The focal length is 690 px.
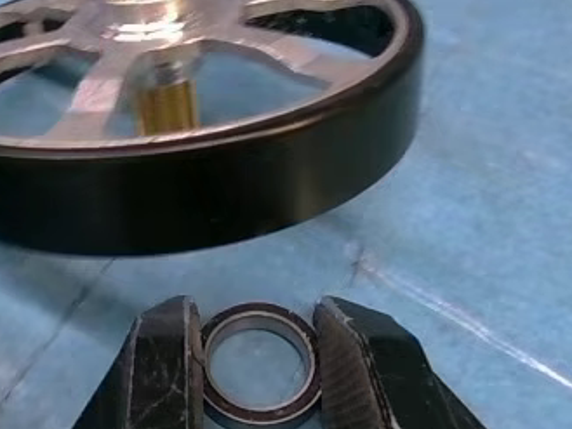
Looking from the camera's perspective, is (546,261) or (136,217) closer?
(136,217)

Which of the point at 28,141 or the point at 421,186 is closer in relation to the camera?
the point at 28,141

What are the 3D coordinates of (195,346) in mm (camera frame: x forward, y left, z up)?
(79, 11, -16)

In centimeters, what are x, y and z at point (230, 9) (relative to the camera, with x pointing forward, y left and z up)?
(12.1, 1.0, 3.5)

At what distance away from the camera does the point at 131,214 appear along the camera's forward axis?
0.080 metres

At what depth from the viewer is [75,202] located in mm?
79

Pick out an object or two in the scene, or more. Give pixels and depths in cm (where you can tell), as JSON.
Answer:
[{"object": "spoked rotor", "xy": [157, 101], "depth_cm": 11.1}, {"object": "small ring", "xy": [258, 370]}]

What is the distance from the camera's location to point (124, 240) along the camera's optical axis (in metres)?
0.082

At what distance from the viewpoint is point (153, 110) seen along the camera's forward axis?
11.1cm

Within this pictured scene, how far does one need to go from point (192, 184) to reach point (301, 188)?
0.014 meters

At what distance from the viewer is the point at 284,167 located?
83 mm

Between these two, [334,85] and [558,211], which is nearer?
[334,85]

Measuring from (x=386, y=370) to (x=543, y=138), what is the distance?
0.326 ft

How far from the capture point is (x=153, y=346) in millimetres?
75

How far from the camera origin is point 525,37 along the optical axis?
0.192 metres

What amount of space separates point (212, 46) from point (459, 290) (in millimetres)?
60

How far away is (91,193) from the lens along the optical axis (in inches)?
3.10

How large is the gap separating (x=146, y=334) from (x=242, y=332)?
0.036m
